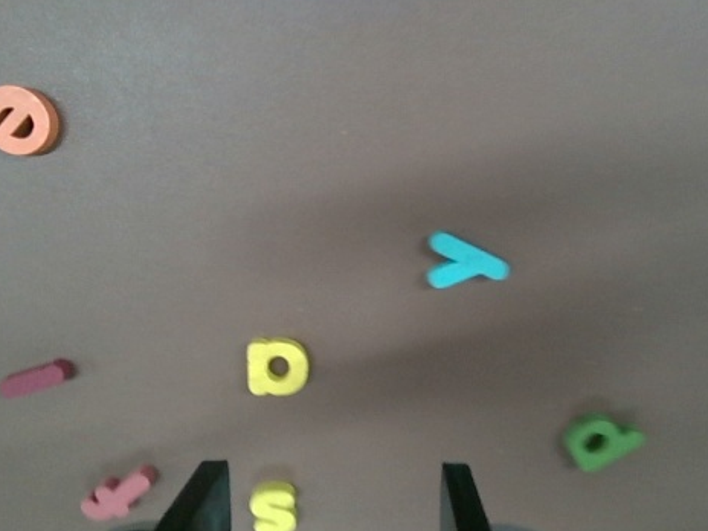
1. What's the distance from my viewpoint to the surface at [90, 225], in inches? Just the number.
9.6
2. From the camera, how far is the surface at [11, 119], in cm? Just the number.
22.8
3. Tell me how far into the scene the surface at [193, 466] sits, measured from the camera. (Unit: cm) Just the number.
27.0
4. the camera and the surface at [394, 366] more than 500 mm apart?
no
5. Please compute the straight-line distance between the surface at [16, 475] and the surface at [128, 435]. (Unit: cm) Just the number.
5.4
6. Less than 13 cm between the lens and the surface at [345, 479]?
no
